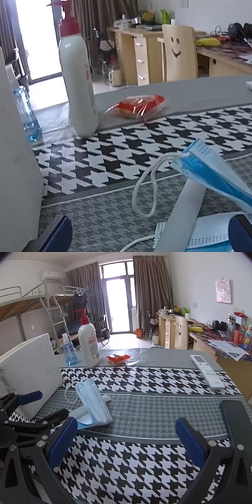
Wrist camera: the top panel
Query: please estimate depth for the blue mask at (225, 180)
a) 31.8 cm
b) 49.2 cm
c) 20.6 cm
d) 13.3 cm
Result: d
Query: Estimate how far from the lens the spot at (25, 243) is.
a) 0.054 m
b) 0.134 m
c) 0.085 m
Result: b
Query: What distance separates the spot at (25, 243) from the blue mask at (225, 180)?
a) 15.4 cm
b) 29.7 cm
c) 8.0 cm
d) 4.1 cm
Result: a
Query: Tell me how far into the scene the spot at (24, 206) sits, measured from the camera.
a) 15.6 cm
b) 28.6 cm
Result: a
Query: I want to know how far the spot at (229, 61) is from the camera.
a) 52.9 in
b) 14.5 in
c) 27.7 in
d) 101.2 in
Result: c
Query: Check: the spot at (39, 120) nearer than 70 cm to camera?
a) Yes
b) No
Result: a
